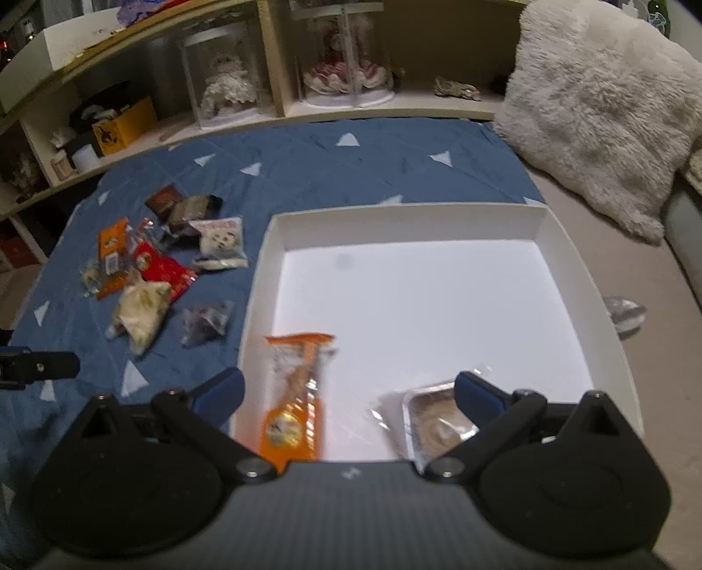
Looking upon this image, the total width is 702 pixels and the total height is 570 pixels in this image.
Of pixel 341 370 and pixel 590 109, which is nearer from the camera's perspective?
pixel 341 370

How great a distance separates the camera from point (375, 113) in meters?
0.549

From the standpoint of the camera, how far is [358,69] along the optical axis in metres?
0.504

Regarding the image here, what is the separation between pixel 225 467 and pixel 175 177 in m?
0.547

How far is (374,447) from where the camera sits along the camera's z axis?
0.240 m

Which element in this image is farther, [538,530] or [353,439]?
[353,439]

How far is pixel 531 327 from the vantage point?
0.959ft

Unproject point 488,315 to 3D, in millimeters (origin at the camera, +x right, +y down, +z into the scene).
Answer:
(136, 15, 305)

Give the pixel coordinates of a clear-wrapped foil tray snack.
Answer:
[434,416]

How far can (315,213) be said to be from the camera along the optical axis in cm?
34.1

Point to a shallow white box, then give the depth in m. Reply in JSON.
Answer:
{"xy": [583, 315], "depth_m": 0.270}

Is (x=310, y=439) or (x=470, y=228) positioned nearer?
(x=310, y=439)

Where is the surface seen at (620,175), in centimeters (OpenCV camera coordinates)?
(40.2, -18.7, 33.8)

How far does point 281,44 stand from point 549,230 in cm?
54.7

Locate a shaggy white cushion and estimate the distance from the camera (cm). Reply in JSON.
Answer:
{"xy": [592, 109], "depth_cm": 31.7}

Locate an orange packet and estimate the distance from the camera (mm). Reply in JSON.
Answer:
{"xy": [294, 403], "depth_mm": 240}

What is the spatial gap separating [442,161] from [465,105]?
245mm

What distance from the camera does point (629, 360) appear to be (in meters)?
0.269

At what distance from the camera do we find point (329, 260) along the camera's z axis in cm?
36.2

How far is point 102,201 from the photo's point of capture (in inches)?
17.99

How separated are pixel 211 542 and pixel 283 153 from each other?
53.3cm
